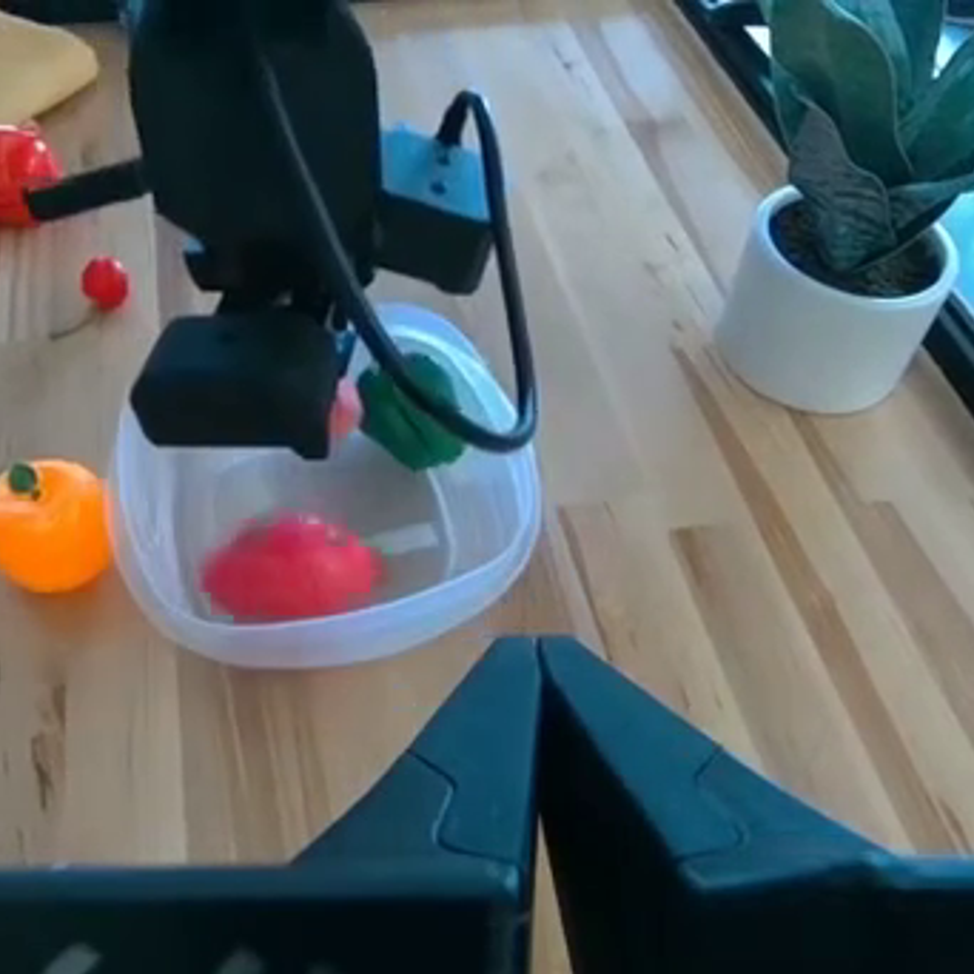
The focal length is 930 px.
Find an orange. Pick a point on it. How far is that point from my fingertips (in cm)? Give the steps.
Where the fingertips would meet: pixel (537, 674), depth ≈ 10.9 cm
Orange: pixel (49, 502), depth ≈ 37.3 cm
Forward = object depth − fingertip depth = 37.3 − 10.9 = 26.4 cm
Right of the fingertips ≈ -17.2 cm
Down from the fingertips ≈ -2.4 cm
Distance = √(forward² + right² + down²) = √(26.4² + (-17.2)² + (-2.4)²) = 31.6 cm
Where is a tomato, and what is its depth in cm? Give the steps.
Location: (4, 155)
Edge pixels: (9, 126), (9, 226)
Size in the image = 226 − 126 = 100 px
Real size ≈ 5.4 cm
Depth = focal length × real size / size in the image = 930 × 5.4 / 100 = 50.2 cm
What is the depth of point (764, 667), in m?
0.393
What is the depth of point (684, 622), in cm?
40.5
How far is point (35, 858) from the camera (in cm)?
33.5
